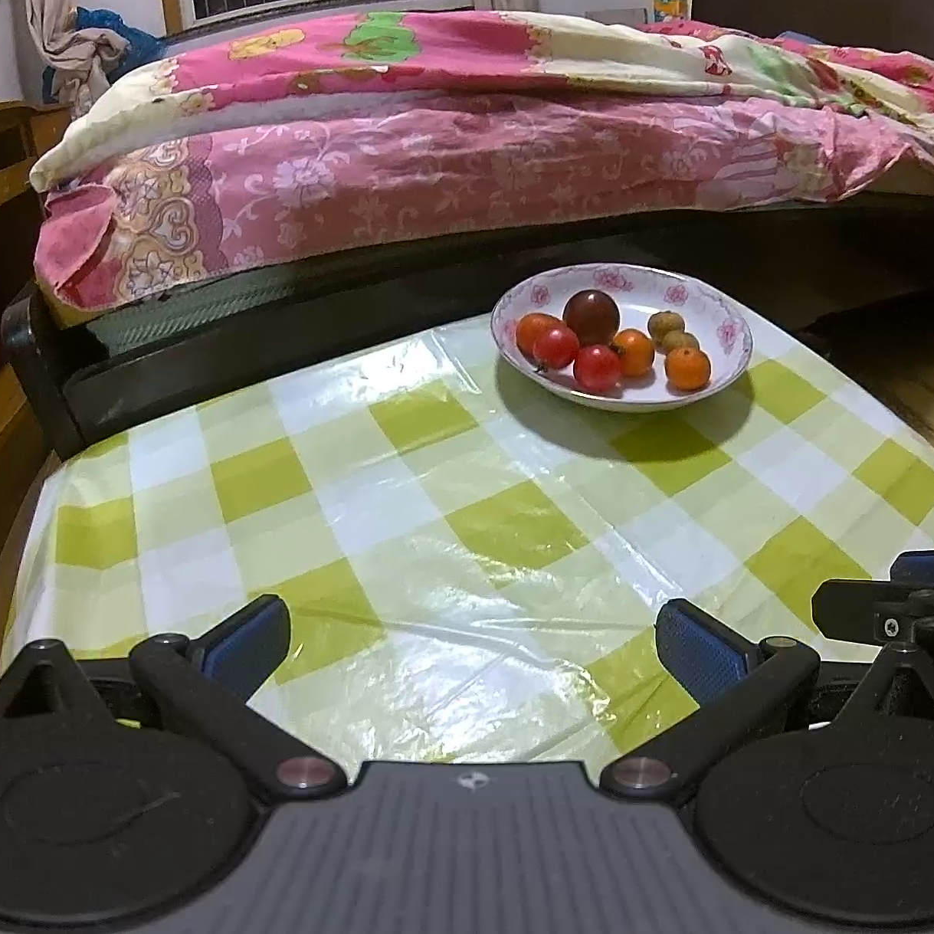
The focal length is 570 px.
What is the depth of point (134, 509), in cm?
31.2
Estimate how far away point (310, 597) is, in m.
0.27
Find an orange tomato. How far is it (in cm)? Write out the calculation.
Position in the image: (635, 347)
Opposite edges: (627, 328), (644, 374)
Apparent span = √((644 − 627)² + (374 − 328)²) = 49 px
Real span ≈ 3.3 cm
Distance = focal length × real span ÷ apparent span = 570 × 3.3 ÷ 49 = 38.4 cm
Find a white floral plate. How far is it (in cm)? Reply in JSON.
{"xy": [643, 292], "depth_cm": 43.3}
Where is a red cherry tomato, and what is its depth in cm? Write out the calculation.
Position in the image: (554, 351)
Opposite edges: (540, 364), (573, 332)
Apparent span = √((573 − 540)² + (364 − 332)²) = 46 px
Real span ≈ 3.0 cm
Distance = focal length × real span ÷ apparent span = 570 × 3.0 ÷ 46 = 37.2 cm
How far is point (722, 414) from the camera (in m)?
0.35
